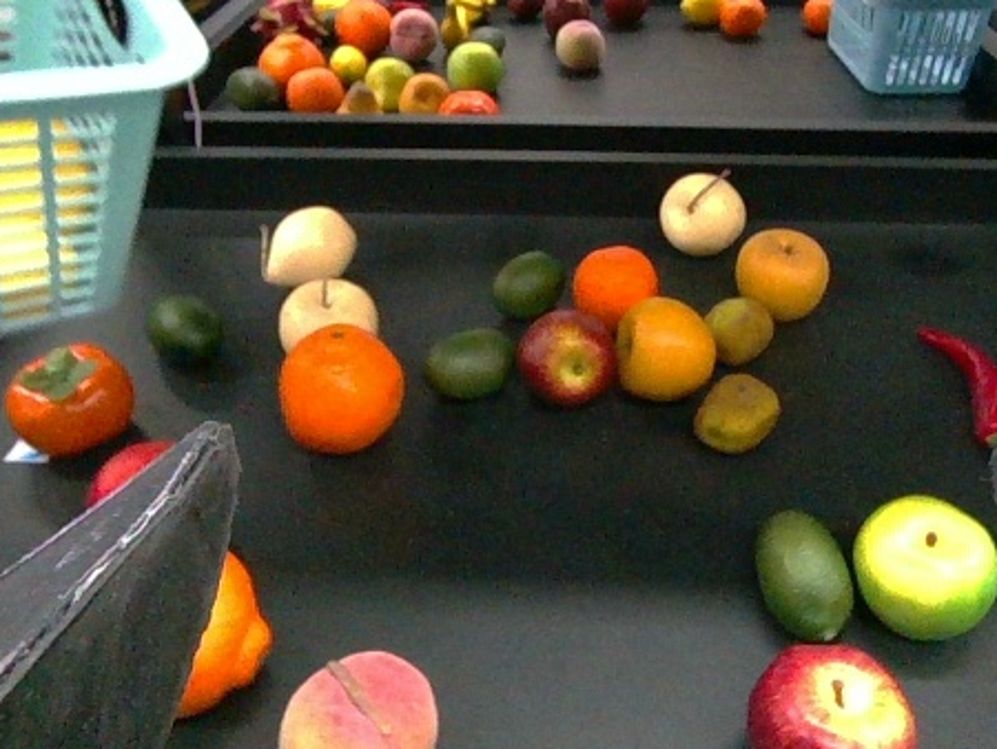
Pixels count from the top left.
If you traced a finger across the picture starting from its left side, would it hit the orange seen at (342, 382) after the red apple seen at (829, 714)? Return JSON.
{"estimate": "no"}

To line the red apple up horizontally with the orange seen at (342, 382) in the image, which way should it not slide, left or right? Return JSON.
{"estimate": "right"}

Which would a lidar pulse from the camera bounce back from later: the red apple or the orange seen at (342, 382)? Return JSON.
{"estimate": "the orange"}

